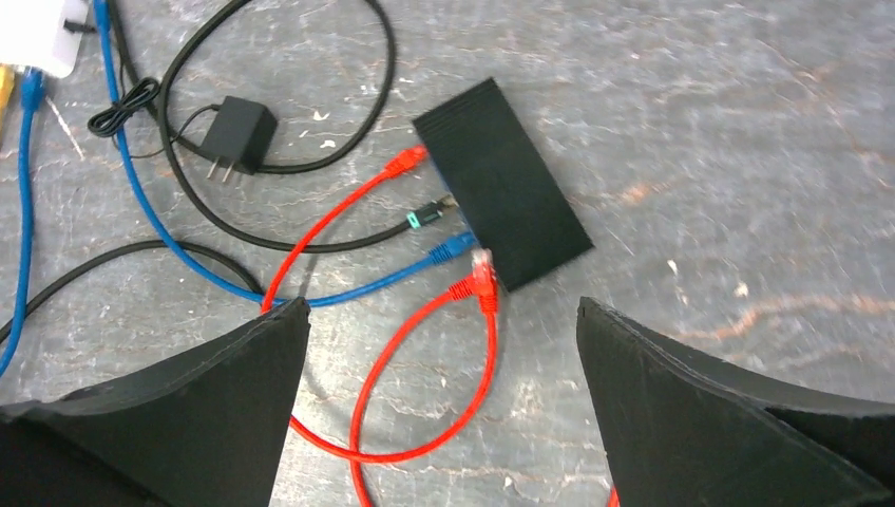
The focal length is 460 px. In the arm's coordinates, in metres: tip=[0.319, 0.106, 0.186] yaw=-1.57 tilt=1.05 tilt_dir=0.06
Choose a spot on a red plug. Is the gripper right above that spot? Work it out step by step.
Red plug: pixel (408, 158)
Where the gripper would land: (469, 320)
Offset right in the image ≈ -0.042 m
Offset up in the image ≈ 0.115 m
Image right, in the arm's axes = (cos(yaw), sin(yaw)) = (cos(-1.57), sin(-1.57)) = (0.001, -1.000)
Image up, in the arm's axes = (-sin(yaw), cos(yaw)) = (1.000, 0.001)
Move = offset right · image right + offset up · image up = -0.042 · (0.001, -1.000) + 0.115 · (1.000, 0.001) = (0.115, 0.042) m
Target = tip + move = (0.319, 0.106) + (0.115, 0.042) = (0.434, 0.148) m
Distance to move = √(0.115² + 0.042²) = 0.122 m
Lined up (within 0.02 m)? 0.122 ≥ 0.02, so no
